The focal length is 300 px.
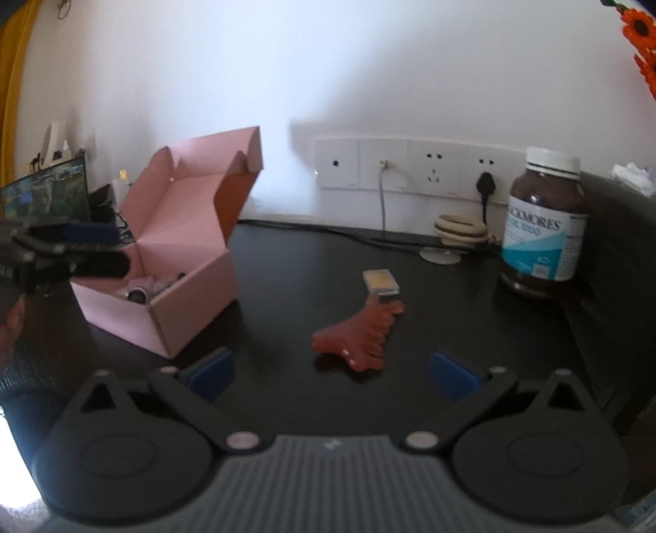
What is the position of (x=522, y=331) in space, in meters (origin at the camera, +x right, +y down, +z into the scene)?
(0.185, 0.049, 0.248)

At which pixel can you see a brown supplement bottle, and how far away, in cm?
(542,225), 25.1 cm

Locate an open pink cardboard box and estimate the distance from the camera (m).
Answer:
[164,262], 0.346 m

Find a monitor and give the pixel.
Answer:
(44, 193)

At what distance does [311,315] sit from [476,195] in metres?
0.335

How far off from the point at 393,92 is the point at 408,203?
0.193 meters

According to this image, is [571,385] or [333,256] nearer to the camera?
[571,385]

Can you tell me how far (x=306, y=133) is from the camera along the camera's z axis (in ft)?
1.679

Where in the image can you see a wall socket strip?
[410, 168]

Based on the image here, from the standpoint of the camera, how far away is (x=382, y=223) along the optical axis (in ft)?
1.720

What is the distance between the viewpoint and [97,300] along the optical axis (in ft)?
0.801

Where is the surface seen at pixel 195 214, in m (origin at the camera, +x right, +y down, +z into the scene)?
(-0.167, -0.080, 0.342)

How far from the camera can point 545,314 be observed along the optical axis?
0.868 feet

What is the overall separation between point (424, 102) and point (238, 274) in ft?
1.274

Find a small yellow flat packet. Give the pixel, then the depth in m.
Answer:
(380, 281), 0.339 m

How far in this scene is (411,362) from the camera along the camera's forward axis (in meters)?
0.228

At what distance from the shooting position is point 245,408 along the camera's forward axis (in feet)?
0.632

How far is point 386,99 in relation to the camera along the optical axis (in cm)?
43.3

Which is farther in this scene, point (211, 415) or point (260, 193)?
point (260, 193)

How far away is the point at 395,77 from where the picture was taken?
41.0cm

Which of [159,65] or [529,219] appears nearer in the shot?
[529,219]

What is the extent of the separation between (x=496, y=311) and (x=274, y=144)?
48.6 cm

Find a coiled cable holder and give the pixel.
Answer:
(454, 233)
